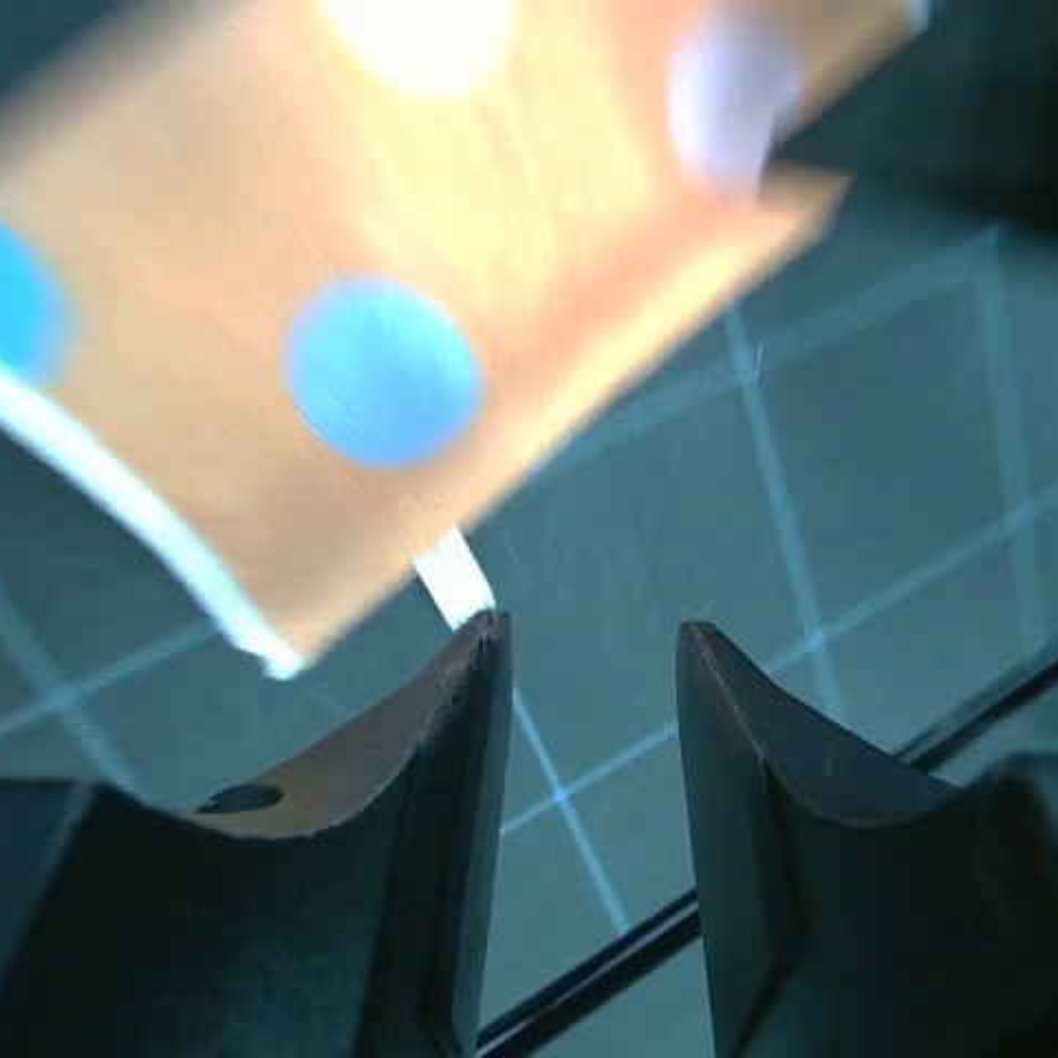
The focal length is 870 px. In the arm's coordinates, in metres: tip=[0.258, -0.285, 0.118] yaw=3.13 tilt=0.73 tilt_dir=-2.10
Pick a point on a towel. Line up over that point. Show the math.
Towel: at (294, 270)
Spot straight below the gripper: (462, 527)
Gap right in the picture ≈ -0.035 m
Gap up in the picture ≈ 0.064 m
Picture right, in the arm's axes = (cos(yaw), sin(yaw)) = (cos(3.13), sin(3.13)) = (-1.000, 0.012)
Picture up, in the arm's axes = (-sin(yaw), cos(yaw)) = (-0.012, -1.000)
Move = gap right · picture right + gap up · picture up = -0.035 · (-1.000, 0.012) + 0.064 · (-0.012, -1.000) = (0.034, -0.064) m
Goal = tip + move = (0.258, -0.285) + (0.034, -0.064) = (0.292, -0.349) m
Distance to move = √(0.034² + (-0.064)²) = 0.072 m
Lined up before the move (within 0.02 m)? 0.072 ≥ 0.02, so no
